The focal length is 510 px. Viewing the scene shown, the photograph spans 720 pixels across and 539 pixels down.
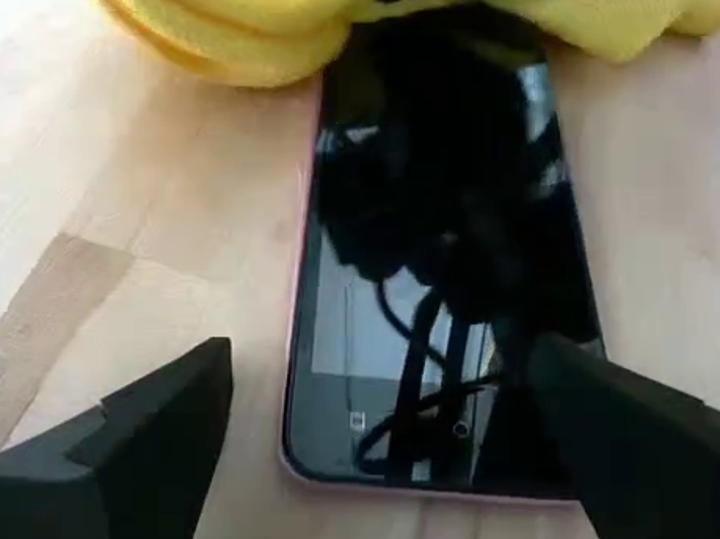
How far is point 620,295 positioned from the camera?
12.7cm

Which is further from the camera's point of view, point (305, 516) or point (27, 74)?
point (27, 74)

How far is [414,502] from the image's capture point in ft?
0.332

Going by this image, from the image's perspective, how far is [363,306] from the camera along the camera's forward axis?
115 mm

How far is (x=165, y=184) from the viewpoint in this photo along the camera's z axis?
0.125 m

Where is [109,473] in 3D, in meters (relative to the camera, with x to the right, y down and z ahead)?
(-0.030, 0.024, 0.058)

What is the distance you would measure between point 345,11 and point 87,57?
0.245ft

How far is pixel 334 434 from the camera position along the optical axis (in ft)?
0.335

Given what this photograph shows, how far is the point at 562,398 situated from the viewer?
9.5 cm

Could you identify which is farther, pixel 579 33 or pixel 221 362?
pixel 579 33

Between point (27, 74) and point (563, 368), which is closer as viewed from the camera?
point (563, 368)

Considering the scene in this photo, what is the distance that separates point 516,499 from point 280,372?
5.5 centimetres

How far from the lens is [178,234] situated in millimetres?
120

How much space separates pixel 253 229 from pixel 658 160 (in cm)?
11.7

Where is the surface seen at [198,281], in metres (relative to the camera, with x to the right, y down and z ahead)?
(-0.037, 0.003, 0.115)

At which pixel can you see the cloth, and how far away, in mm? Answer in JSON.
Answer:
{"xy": [301, 24], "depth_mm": 130}

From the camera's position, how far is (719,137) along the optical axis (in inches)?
6.17

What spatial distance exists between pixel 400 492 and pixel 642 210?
0.099 metres
